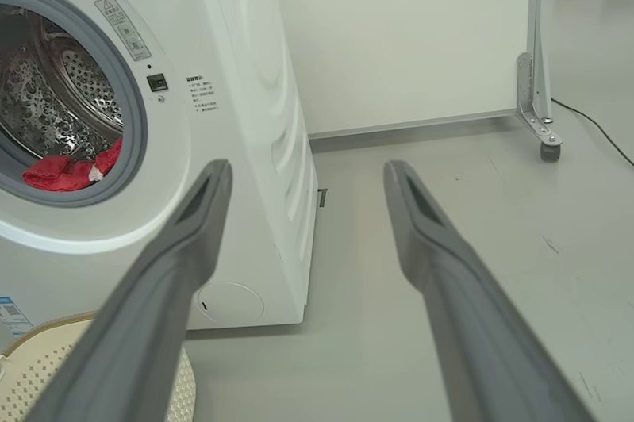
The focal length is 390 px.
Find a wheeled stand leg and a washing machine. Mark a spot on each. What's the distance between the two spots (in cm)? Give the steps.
Wheeled stand leg: at (527, 115), depth ≈ 98.0 cm
Washing machine: at (36, 10), depth ≈ 44.9 cm
Offset in the image plane ≈ 89.8 cm
Depth offset = 98.0 − 44.9 = 53.1 cm
Straight-line distance = √(offset in the image plane² + depth offset²) = √(89.8² + 53.1²) = 104.3 cm
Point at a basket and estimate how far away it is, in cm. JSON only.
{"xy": [29, 361], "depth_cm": 58.0}
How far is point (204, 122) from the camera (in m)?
0.47
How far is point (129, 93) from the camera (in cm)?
48.4
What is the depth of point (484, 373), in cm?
5.8
